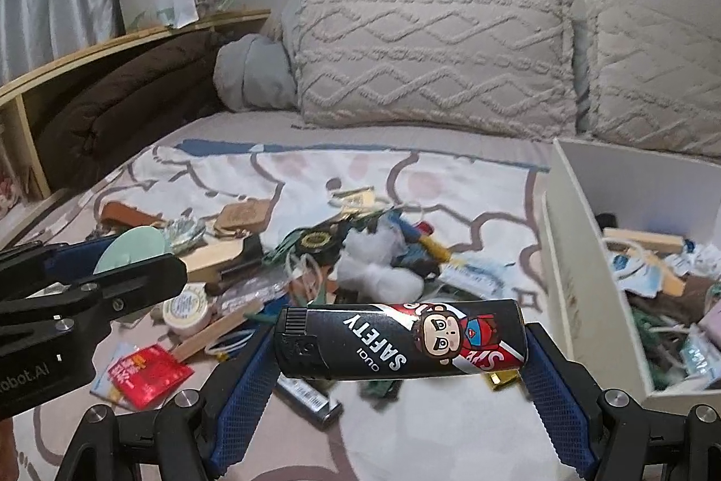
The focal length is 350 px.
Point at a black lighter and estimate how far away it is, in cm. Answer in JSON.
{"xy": [419, 339], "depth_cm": 10.1}
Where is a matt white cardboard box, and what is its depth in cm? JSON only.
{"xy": [664, 193], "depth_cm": 33.3}
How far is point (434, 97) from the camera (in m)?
0.711
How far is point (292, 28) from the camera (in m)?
0.756
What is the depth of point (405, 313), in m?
0.106
